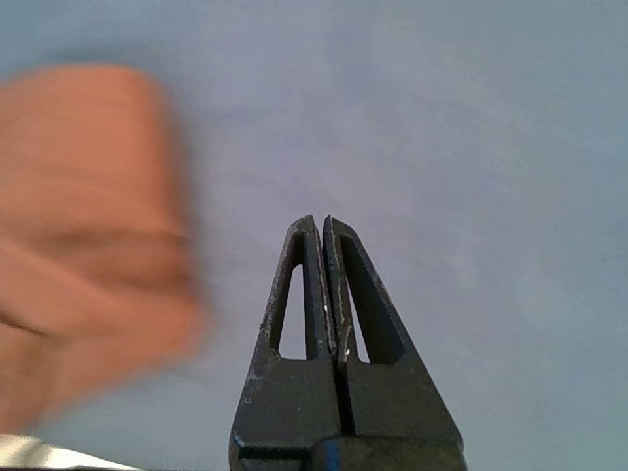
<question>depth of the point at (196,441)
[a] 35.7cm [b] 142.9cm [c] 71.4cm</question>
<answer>a</answer>
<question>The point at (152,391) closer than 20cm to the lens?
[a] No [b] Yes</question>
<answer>a</answer>
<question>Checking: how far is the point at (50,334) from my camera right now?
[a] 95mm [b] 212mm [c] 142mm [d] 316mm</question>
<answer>d</answer>
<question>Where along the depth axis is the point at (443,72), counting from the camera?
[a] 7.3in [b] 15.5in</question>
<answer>b</answer>
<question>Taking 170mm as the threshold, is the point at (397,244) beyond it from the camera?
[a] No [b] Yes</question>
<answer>b</answer>
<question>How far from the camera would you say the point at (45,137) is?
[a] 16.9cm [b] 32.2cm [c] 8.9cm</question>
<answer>b</answer>
